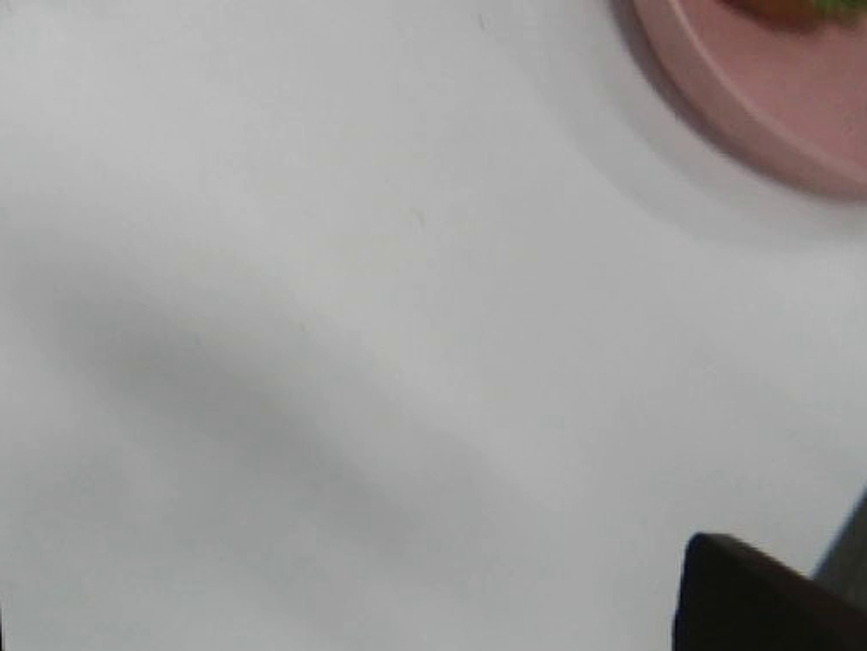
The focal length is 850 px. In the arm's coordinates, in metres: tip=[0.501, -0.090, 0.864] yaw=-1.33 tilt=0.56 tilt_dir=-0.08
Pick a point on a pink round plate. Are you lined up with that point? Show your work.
Pink round plate: pixel (802, 99)
Where the gripper would land: (233, 556)
Error right in the picture ≈ 0.245 m
Error up in the picture ≈ 0.196 m
Picture right, in the arm's axes = (cos(yaw), sin(yaw)) = (cos(-1.33), sin(-1.33)) = (0.238, -0.971)
Picture up, in the arm's axes = (-sin(yaw), cos(yaw)) = (0.971, 0.238)
Move = error right × picture right + error up × picture up = 0.245 × (0.238, -0.971) + 0.196 × (0.971, 0.238) = (0.249, -0.191) m
Target = tip + move = (0.501, -0.090) + (0.249, -0.191) = (0.750, -0.281) m
Length of the move = √(0.249² + (-0.191)²) = 0.314 m
Lined up (within 0.02 m)? 0.314 ≥ 0.02, so no
